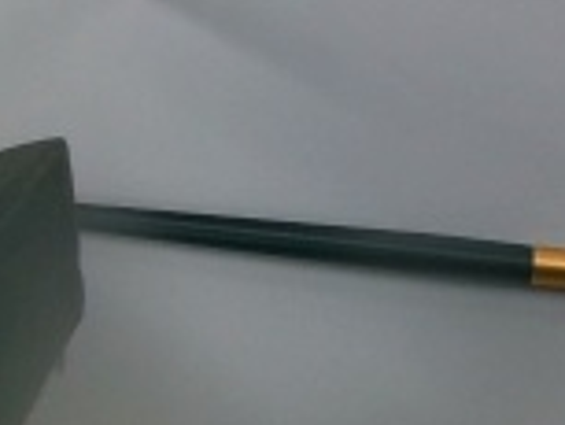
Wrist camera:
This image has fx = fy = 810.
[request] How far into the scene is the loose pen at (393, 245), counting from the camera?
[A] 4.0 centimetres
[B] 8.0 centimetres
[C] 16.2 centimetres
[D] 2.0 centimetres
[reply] C
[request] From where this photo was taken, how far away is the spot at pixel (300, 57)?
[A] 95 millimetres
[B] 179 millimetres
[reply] B
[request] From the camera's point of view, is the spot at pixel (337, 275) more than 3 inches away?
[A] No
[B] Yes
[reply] B
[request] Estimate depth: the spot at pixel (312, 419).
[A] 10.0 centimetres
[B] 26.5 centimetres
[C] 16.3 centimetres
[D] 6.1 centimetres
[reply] C
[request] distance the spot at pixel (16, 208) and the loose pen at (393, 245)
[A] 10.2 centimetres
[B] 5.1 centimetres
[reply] A
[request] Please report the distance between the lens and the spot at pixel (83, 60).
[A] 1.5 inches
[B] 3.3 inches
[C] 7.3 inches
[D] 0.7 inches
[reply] C
